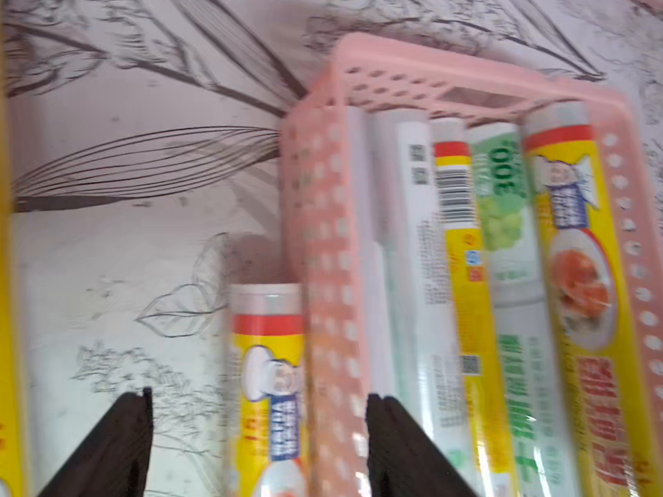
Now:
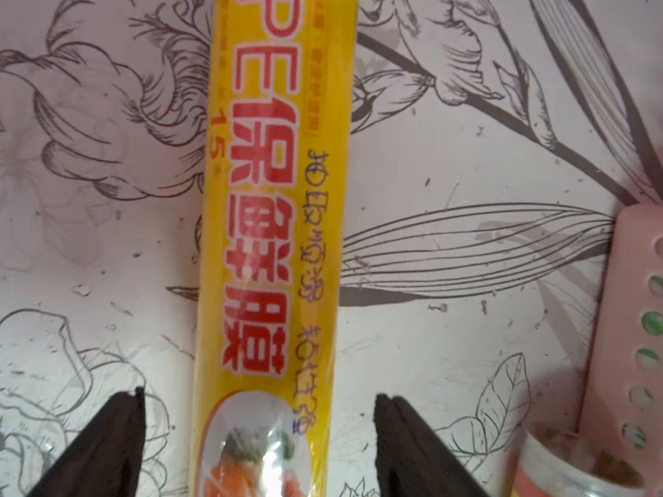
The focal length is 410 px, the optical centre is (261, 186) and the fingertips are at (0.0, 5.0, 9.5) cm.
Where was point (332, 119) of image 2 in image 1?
out of view
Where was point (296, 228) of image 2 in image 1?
out of view
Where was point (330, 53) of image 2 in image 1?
out of view
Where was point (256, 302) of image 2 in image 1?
out of view
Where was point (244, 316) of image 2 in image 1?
out of view
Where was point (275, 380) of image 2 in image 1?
out of view
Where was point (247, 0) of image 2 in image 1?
out of view
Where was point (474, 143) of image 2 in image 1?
[150, 91]
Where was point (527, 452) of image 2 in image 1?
[230, 295]
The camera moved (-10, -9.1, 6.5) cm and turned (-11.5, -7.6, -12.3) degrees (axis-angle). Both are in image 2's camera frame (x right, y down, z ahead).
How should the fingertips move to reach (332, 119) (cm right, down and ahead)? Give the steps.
Match in image 1: out of view, so can't triangulate
Depth ≈ 9.3 cm
Right of the camera = (x − centre x) × depth / focal length = (332 − 261) × 9.3 / 410 = 1.6 cm
Down from the camera = (y − centre y) × depth / focal length = (119 − 186) × 9.3 / 410 = -1.5 cm
From the fingertips = (right, down, depth) − fingertips = (1.6, -1.5, 9.3) − (0.0, 5.0, 9.5) = (1.6, -6.5, -0.2) cm
Between the fingers? no
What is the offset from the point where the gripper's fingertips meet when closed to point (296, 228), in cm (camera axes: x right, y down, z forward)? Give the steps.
Match in image 1: out of view, so can't triangulate
Depth ≈ 9.2 cm
Right of the camera = (x − centre x) × depth / focal length = (296 − 261) × 9.2 / 410 = 0.8 cm
Down from the camera = (y − centre y) × depth / focal length = (228 − 186) × 9.2 / 410 = 0.9 cm
From the fingertips = (right, down, depth) − fingertips = (0.8, 0.9, 9.2) − (0.0, 5.0, 9.5) = (0.8, -4.1, -0.3) cm
Between the fingers? no
